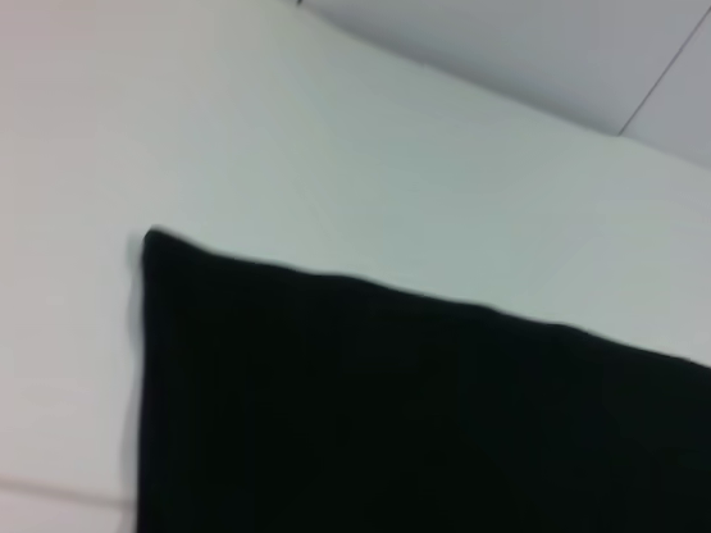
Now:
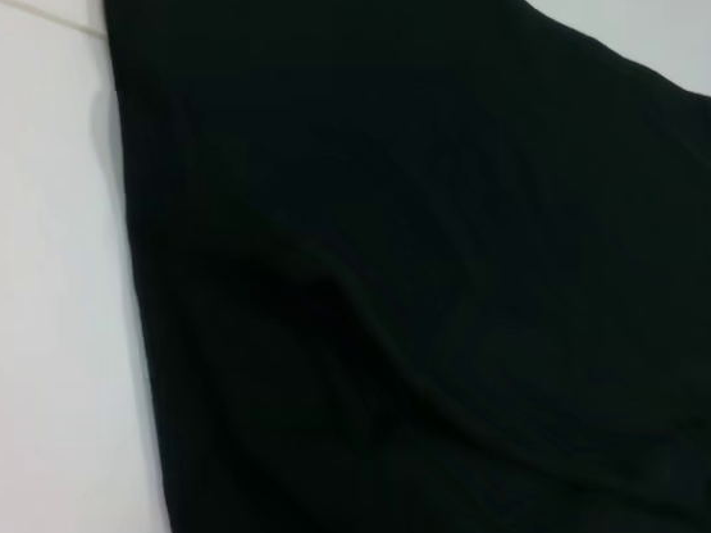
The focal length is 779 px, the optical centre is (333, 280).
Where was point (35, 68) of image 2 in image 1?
out of view
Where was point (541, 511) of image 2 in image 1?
out of view
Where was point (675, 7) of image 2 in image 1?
out of view
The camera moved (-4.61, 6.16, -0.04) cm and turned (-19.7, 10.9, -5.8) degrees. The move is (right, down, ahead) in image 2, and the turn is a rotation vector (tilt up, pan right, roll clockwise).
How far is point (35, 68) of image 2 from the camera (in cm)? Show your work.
Same point in image 1: out of view, so can't triangulate
Depth by eye ≈ 26.3 cm
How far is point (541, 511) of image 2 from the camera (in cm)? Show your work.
Same point in image 1: out of view, so can't triangulate
Depth by eye ≈ 29.2 cm
